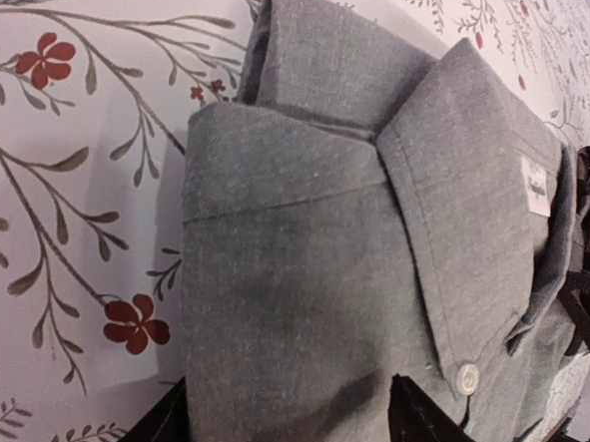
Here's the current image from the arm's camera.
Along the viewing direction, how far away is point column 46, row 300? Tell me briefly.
0.072 m.

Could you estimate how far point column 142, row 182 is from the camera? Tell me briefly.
I'd estimate 0.082 m.

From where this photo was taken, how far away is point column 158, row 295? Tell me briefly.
Roughly 0.087 m from the viewpoint.

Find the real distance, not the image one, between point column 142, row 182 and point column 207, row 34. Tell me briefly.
roughly 0.046 m

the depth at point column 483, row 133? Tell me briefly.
I'd say 0.117 m.

